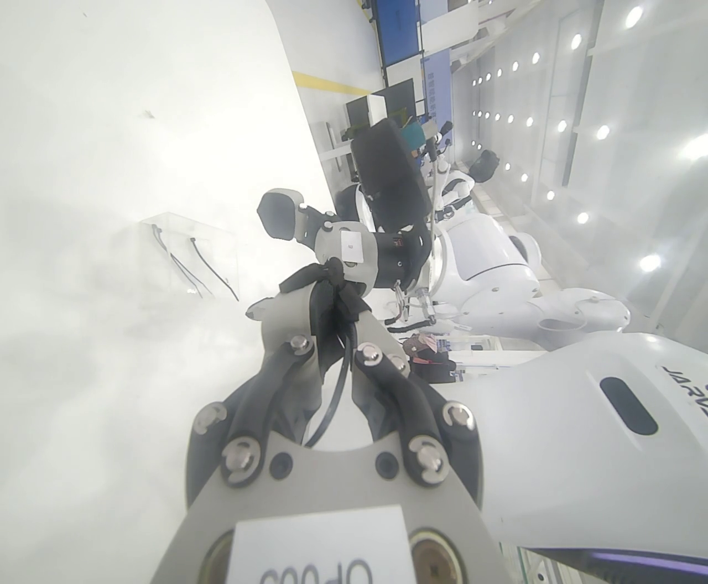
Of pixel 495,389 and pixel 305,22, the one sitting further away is pixel 305,22.
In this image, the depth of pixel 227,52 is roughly 40.4 centimetres.
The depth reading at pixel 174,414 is 27.0 centimetres.
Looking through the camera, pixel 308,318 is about 10.7 centimetres away.
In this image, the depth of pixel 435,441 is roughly 6.4 centimetres.
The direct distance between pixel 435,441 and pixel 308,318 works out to 6.4 centimetres.
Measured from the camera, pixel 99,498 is 20.6 centimetres away.
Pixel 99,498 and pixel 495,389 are 48.3 centimetres apart.
